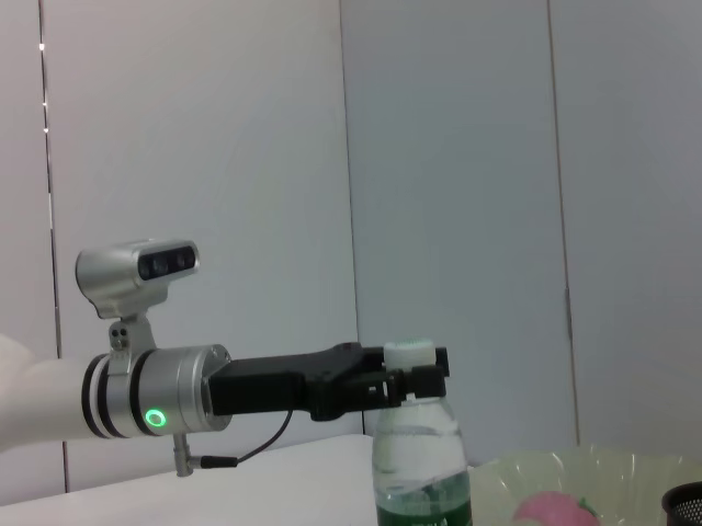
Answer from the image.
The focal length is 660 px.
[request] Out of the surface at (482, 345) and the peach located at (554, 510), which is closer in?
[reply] That's the peach located at (554, 510).
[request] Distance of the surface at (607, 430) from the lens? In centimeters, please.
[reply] Depth: 62.0 cm.
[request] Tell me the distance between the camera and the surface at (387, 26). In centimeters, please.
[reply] 90.0 cm, roughly.
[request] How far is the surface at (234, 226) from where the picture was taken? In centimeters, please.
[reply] Close to 89.7 cm.
